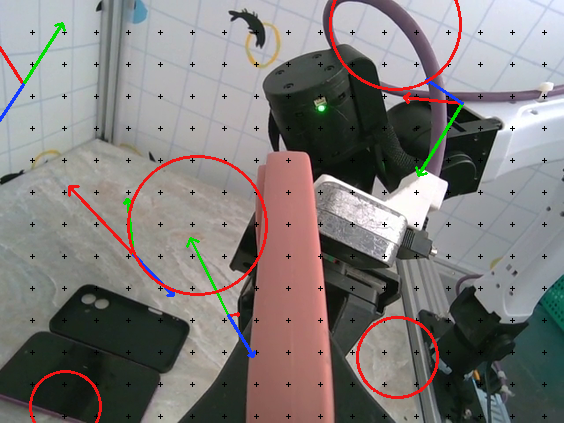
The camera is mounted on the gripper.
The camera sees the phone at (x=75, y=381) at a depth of 352 mm.
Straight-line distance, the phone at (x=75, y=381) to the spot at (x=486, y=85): 778 mm.
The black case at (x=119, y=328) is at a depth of 416 mm.
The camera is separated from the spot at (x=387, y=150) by 238 mm.
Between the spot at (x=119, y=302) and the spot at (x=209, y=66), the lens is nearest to the spot at (x=119, y=302).
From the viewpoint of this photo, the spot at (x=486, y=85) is 637 mm away.
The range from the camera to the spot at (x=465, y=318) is 496 mm.
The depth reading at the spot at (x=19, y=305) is 402 mm.
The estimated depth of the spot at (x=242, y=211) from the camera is 712 mm.
